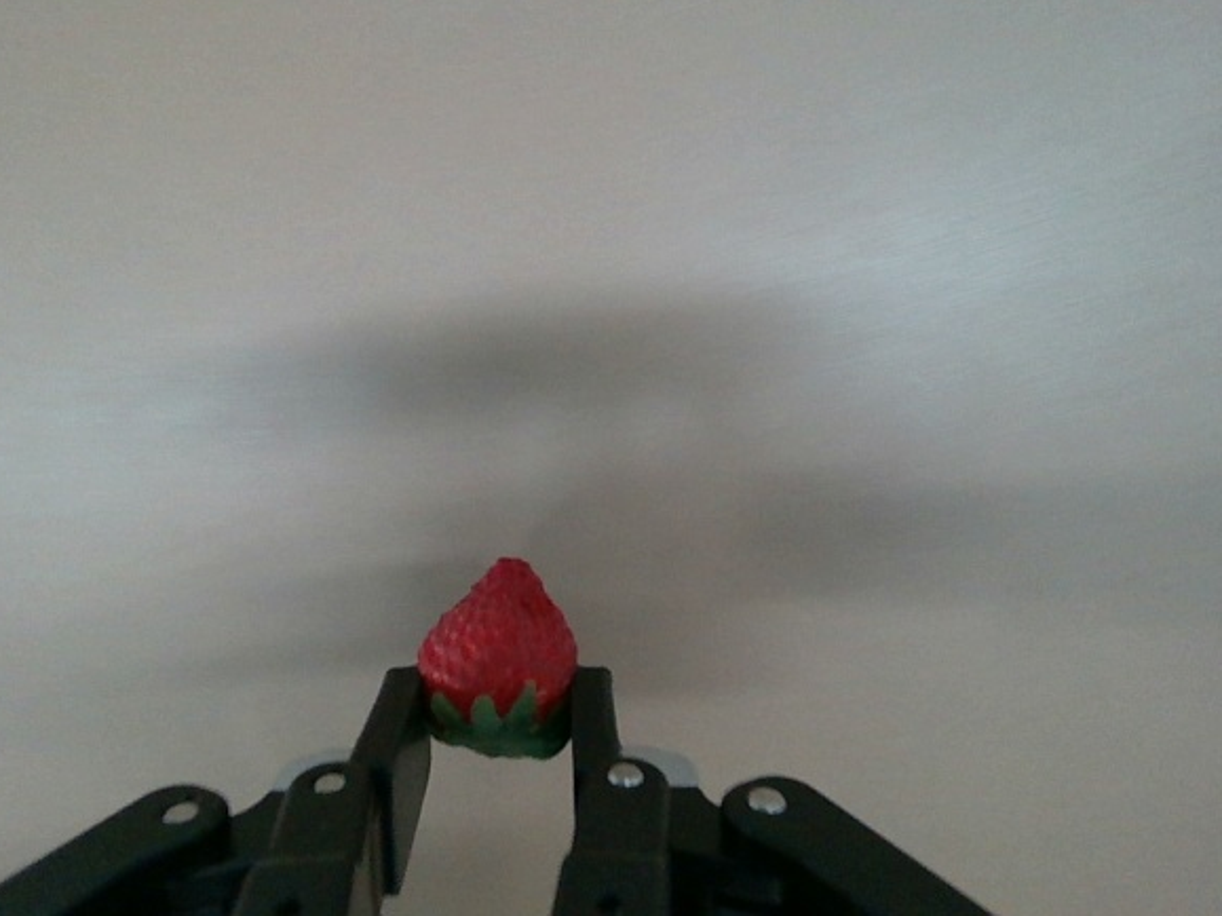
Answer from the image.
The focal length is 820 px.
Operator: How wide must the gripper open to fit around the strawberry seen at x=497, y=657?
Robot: 2.9 centimeters.
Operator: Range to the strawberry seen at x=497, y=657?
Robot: 14.7 centimeters.
